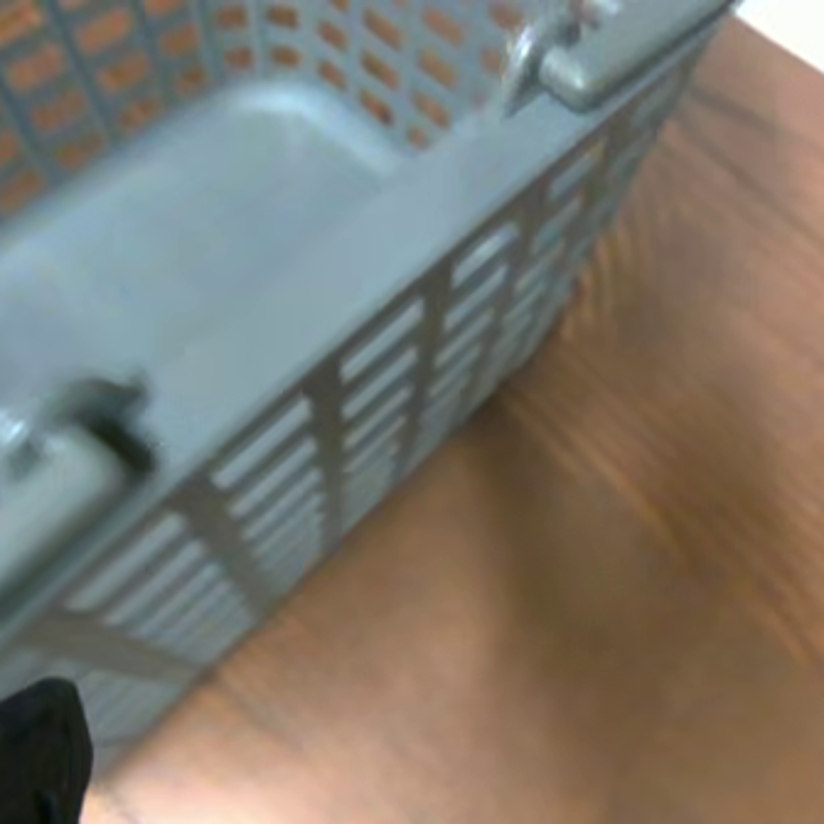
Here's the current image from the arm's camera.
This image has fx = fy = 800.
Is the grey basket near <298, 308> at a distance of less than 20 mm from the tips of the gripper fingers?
nope
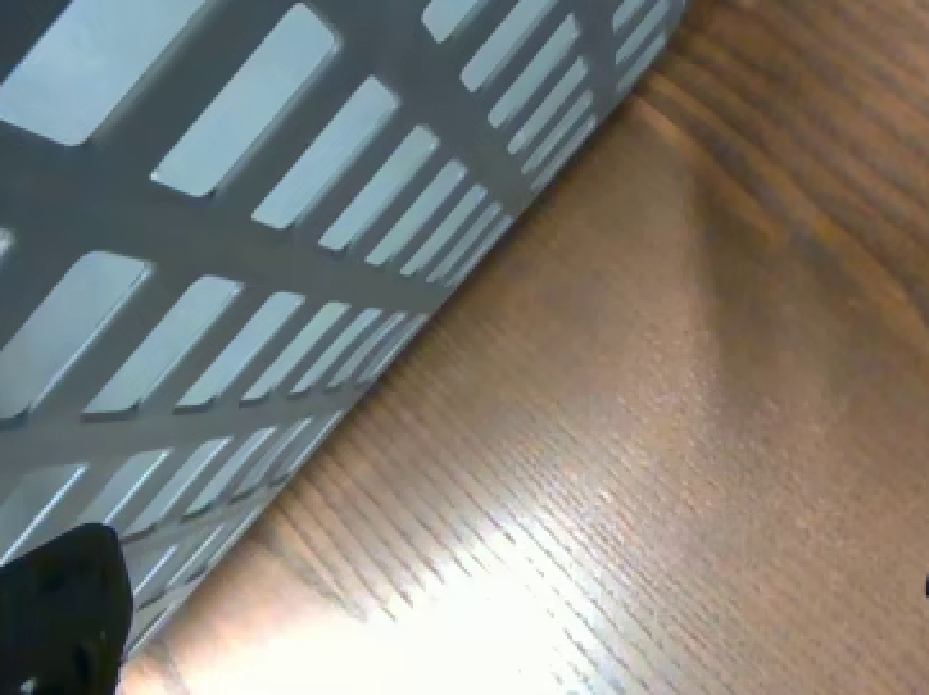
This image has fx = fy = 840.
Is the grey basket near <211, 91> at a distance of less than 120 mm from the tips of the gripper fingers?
yep
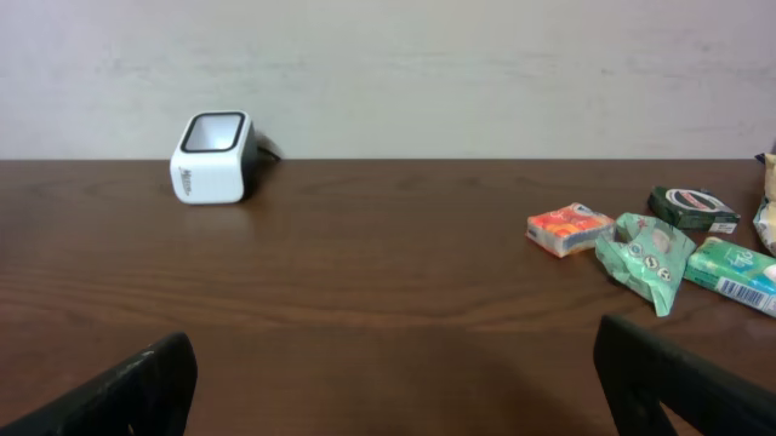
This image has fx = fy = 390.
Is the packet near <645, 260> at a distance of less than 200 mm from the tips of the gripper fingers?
nope
